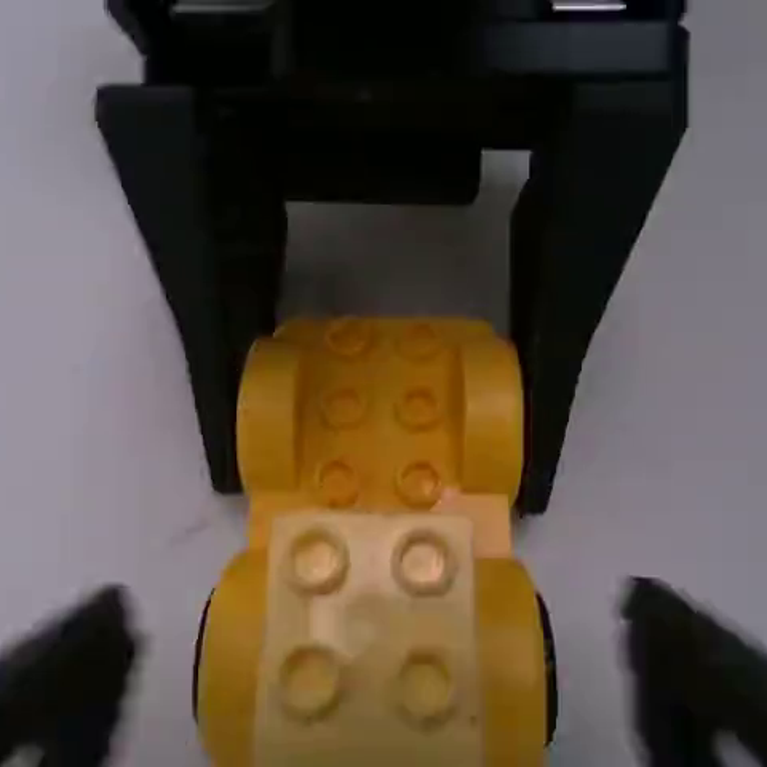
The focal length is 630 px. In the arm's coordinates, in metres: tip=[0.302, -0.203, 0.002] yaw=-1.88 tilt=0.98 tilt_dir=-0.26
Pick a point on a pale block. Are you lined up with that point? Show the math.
Pale block: pixel (373, 614)
Going straight down, the gripper lands at: (383, 620)
Offset right in the picture: about -0.003 m
Offset up in the picture: about 0.001 m
Picture right, in the arm's axes = (cos(yaw), sin(yaw)) = (cos(-1.88), sin(-1.88)) = (-0.304, -0.953)
Picture up, in the arm's axes = (-sin(yaw), cos(yaw)) = (0.953, -0.304)
Move = offset right * picture right + offset up * picture up = -0.003 * (-0.304, -0.953) + 0.001 * (0.953, -0.304) = (0.002, 0.003) m
Target = tip + move = (0.302, -0.203) + (0.002, 0.003) = (0.304, -0.200) m
Distance to move = sqrt(0.002^2 + 0.003^2) = 0.004 m
Lined up (within 0.02 m)? 0.004 < 0.02, so yes
